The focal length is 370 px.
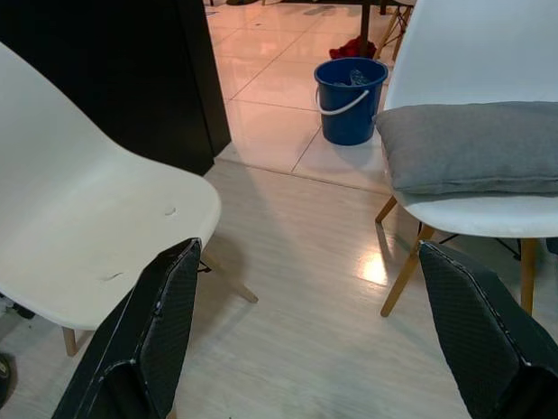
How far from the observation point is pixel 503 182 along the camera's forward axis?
641 millimetres

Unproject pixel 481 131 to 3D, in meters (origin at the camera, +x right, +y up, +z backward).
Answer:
(0.371, 0.143, -0.664)

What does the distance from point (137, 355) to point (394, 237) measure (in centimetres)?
116.5

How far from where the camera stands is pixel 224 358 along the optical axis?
36.34 inches

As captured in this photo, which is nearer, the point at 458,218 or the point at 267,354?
the point at 458,218

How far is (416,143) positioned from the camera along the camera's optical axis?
66.9cm

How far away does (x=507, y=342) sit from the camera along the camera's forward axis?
0.07m

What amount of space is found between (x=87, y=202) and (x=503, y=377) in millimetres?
875

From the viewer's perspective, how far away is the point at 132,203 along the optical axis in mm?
801

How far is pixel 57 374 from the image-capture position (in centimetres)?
97.4

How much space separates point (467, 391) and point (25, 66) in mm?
914

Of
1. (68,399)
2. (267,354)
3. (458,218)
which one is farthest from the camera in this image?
(267,354)

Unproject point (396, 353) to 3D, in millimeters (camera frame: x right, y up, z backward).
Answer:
(286, -351, -898)

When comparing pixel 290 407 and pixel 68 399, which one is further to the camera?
pixel 290 407

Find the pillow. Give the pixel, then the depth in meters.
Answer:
(474, 144), 0.644 meters

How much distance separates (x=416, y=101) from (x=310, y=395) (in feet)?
2.36

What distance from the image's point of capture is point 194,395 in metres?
0.87

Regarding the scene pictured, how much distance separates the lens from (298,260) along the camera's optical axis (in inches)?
44.38
